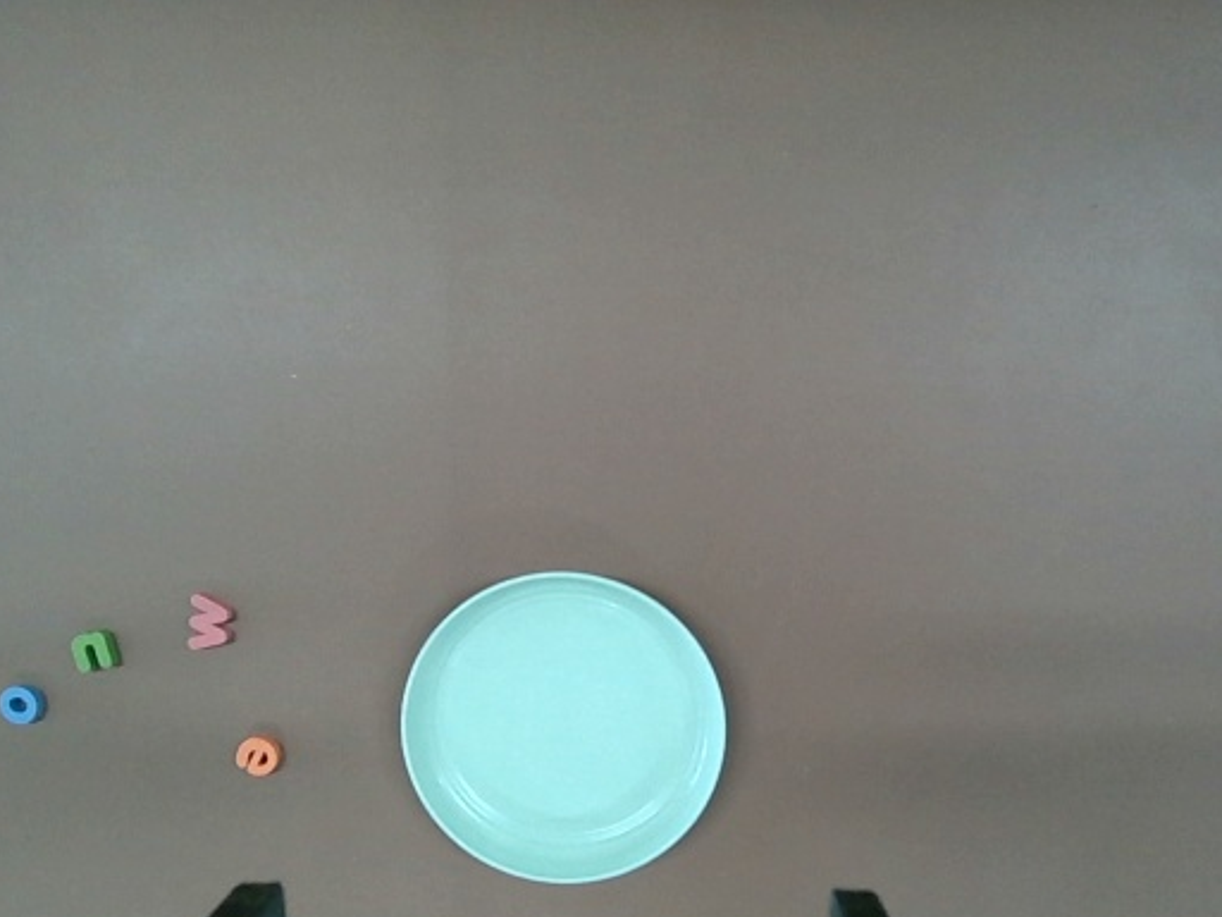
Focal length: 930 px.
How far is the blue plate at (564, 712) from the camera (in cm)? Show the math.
Actual size ≈ 19.8 cm
Edges: (402, 728), (724, 728)
Size in the image = 724 − 402 = 322 px
Distance = focal length × actual size / size in the image = 930 × 19.8 / 322 = 57.2 cm
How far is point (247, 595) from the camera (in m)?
0.578
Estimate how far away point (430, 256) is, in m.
0.542
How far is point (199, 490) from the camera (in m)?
0.568
